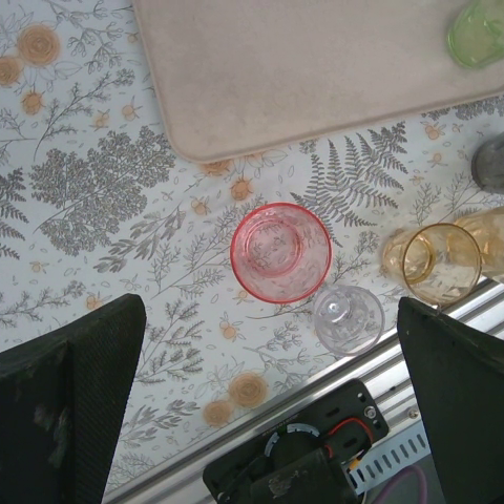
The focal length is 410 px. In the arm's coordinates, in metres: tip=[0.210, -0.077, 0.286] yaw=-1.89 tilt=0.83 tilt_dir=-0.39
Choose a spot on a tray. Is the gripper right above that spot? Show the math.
Tray: at (254, 76)
Going straight down, the gripper lands at: (254, 259)
Offset right in the picture ~ 0.002 m
Offset up in the picture ~ 0.186 m
Picture right, in the arm's axes = (cos(yaw), sin(yaw)) = (cos(-1.89), sin(-1.89)) = (-0.314, -0.949)
Picture up, in the arm's axes = (-sin(yaw), cos(yaw)) = (0.949, -0.314)
Move = offset right * picture right + offset up * picture up = 0.002 * (-0.314, -0.949) + 0.186 * (0.949, -0.314) = (0.176, -0.060) m
Goal = tip + move = (0.210, -0.077) + (0.176, -0.060) = (0.386, -0.137) m
Distance to move = sqrt(0.176**2 + (-0.060)**2) = 0.186 m
Lined up (within 0.02 m)? 0.186 >= 0.02, so no
